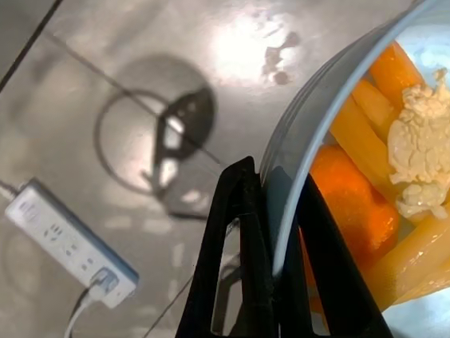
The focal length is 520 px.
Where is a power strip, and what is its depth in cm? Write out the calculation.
Position in the image: (40, 214)
Edge pixels: (18, 195), (129, 295)
Size in pixels = sqrt((129 - 18)**2 + (295 - 195)**2) = 149 px
True size ~ 20.8 cm
Distance from the camera = focal length * true size / size in pixels = 520 * 20.8 / 149 = 72.6 cm
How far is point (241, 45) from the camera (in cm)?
69.8
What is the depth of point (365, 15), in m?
0.698
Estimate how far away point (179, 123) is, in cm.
72.2
